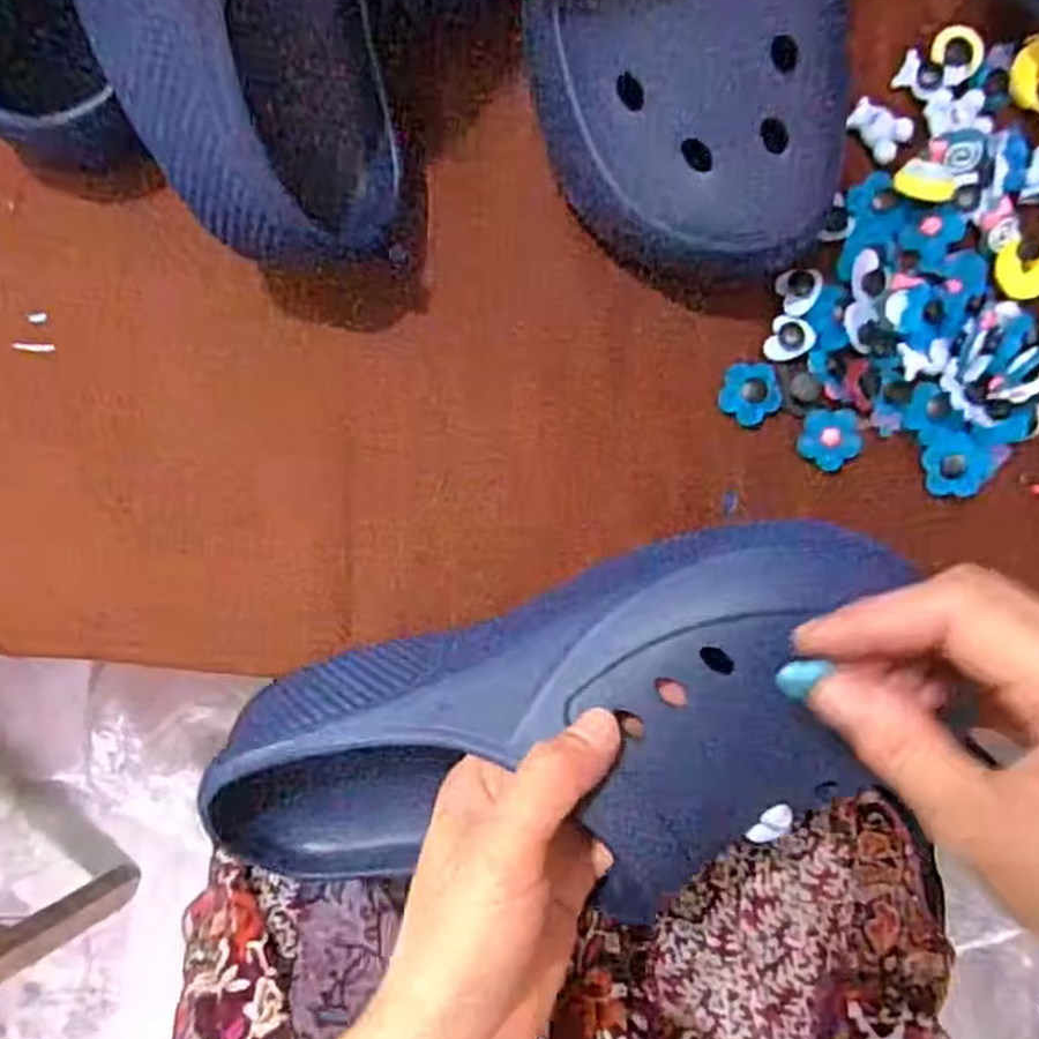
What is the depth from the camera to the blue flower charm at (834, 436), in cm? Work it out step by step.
Edge pixels: (796, 441), (864, 440)
Real size parallel to the image plane ≈ 2.7 cm
Apparent size = √((864 - 796)² + (441 - 440)²) = 68 px
Focal length ≈ 930 px
Distance from the camera = focal length × real size / apparent size = 930 × 2.7 / 68 = 36.9 cm
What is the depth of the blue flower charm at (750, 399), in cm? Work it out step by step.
Edge pixels: (751, 362), (751, 429)
Real size parallel to the image plane ≈ 2.8 cm
Apparent size = 429 - 362 = 67 px
Distance from the camera = focal length × real size / apparent size = 930 × 2.8 / 67 = 38.9 cm
